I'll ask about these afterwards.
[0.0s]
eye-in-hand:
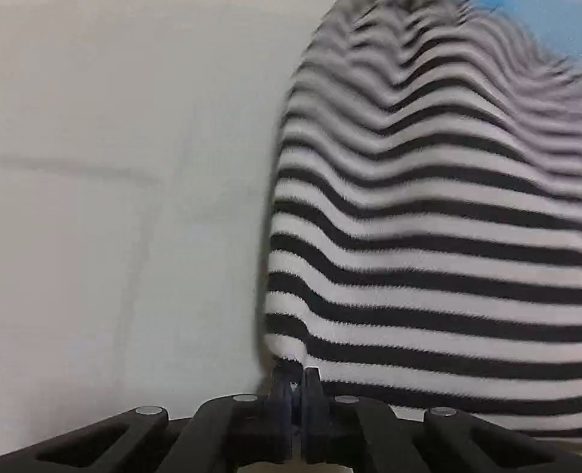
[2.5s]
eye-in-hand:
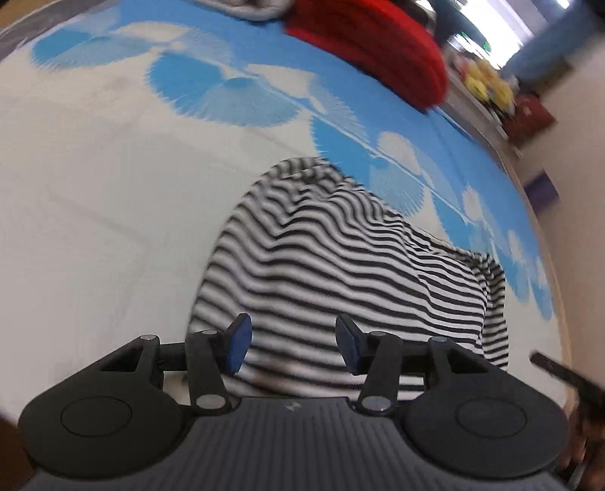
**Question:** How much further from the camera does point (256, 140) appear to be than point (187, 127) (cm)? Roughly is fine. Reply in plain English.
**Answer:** Point (256, 140) is farther by 5cm.

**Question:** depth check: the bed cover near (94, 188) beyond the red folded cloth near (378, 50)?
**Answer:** No.

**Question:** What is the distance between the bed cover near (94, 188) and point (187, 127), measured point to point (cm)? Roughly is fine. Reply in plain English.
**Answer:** Estimated: 14cm.

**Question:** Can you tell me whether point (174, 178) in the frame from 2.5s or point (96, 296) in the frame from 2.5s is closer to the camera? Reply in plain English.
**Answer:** Point (96, 296) in the frame from 2.5s.

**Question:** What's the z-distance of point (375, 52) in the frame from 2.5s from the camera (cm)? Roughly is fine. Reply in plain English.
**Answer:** Close to 66cm.

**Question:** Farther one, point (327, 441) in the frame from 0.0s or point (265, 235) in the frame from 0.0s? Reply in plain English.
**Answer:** I think point (265, 235) in the frame from 0.0s.

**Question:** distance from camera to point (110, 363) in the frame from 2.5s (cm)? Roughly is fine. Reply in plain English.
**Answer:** Roughly 7cm from the viewpoint.

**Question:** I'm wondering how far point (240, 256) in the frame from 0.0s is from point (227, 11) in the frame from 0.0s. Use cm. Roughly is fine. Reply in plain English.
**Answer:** approx 15cm

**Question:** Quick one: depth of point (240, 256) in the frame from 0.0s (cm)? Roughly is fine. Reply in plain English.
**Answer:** 19cm or so.

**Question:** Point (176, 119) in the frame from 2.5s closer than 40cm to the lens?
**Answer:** Yes.

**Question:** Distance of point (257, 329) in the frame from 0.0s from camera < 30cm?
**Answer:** Yes.

